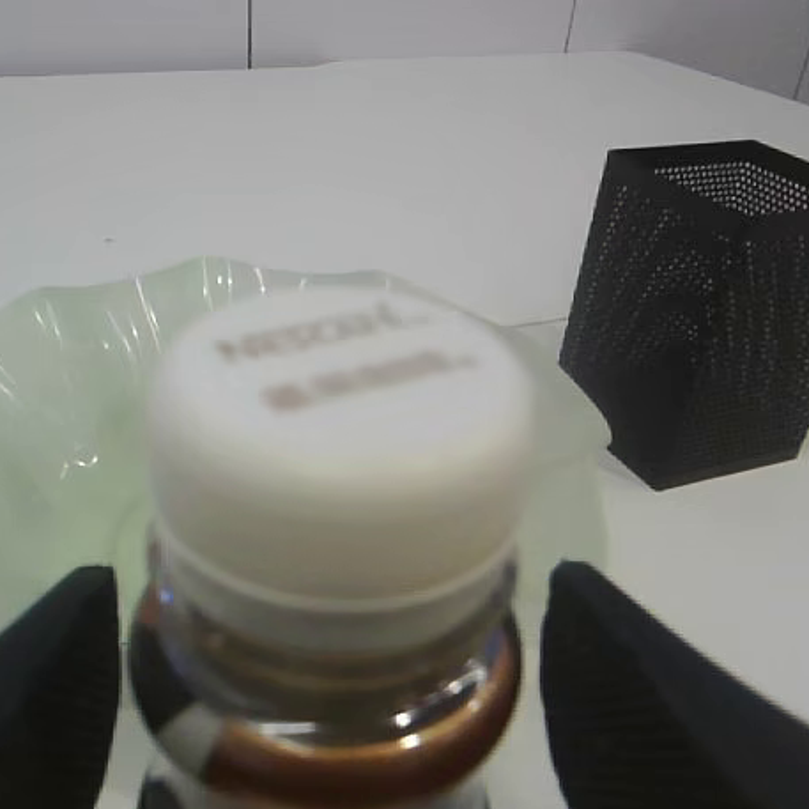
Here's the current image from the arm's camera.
What is the fingertip distance to the bottle @ <324, 650> in meters?
Answer: Approximately 0.055 m
